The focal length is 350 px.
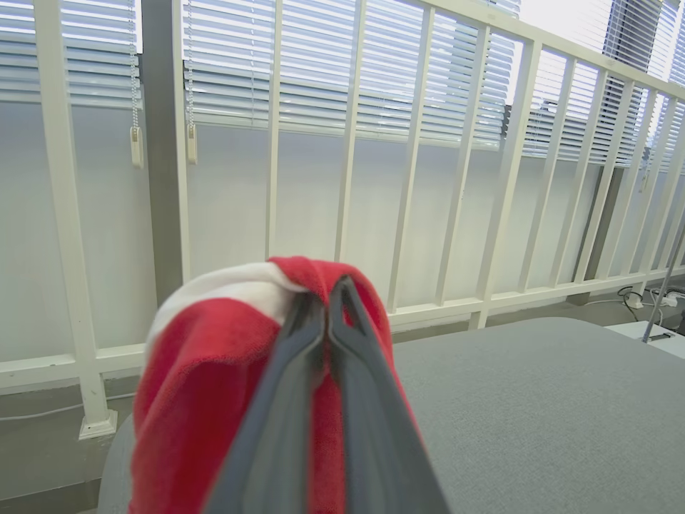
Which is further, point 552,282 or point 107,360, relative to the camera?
point 552,282

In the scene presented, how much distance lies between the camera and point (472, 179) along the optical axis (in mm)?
1151

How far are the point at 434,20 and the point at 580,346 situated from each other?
826 millimetres

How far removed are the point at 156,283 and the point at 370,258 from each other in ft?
2.002

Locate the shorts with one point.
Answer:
[193, 385]

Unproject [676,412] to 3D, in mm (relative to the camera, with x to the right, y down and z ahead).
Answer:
(453, 211, 489)

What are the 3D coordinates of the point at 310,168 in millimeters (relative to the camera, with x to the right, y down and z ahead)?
(-85, -231, 908)

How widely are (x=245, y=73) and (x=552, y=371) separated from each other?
0.806 meters

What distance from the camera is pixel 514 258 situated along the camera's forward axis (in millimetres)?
1359

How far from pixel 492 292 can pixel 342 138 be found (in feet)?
2.735

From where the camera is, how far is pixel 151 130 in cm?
70.9

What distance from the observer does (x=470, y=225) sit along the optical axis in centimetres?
121.4

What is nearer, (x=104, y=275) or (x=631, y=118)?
(x=104, y=275)

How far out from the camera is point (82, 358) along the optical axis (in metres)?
0.688

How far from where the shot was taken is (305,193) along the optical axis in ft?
3.036

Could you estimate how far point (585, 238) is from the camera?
5.000 ft

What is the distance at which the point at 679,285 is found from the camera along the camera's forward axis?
2.038m

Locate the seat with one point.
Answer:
[571,400]
